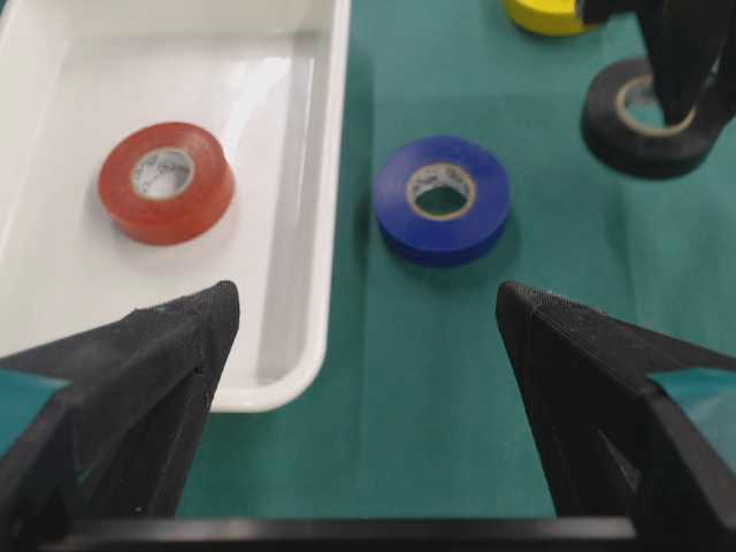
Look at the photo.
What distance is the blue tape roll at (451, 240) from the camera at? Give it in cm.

roughly 38.3 centimetres

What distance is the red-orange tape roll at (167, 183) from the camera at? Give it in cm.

roughly 43.1 centimetres

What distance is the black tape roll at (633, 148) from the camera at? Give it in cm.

roughly 32.4 centimetres

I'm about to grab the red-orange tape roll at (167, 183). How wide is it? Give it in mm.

roughly 70 millimetres

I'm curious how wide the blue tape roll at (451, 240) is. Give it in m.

roughly 0.073 metres

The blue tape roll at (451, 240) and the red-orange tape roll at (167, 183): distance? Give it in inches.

roughly 6.8 inches

